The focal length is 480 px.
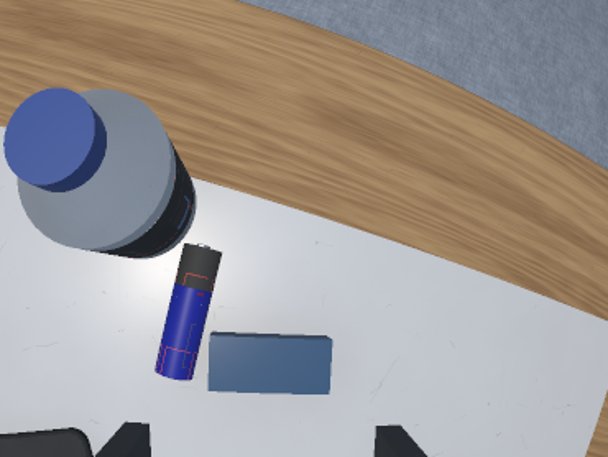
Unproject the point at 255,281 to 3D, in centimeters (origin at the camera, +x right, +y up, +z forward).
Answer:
(-2.7, -2.9, 25.8)

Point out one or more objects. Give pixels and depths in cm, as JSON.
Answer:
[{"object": "block", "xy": [270, 364], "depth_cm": 23.6}, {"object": "bottle", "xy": [99, 173], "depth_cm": 14.0}, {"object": "battery", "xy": [188, 311], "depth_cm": 23.2}]

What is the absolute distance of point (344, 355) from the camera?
260 mm

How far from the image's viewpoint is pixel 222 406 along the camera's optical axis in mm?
248

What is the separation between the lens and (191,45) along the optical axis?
0.27 metres

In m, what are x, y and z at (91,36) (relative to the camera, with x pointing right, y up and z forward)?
(-0.131, 0.124, 0.264)

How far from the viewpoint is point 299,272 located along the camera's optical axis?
26.2cm

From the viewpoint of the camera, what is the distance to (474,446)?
0.26 m

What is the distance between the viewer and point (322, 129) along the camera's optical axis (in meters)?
0.27

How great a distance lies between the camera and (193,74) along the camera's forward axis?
0.27m

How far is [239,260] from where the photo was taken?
25.8cm
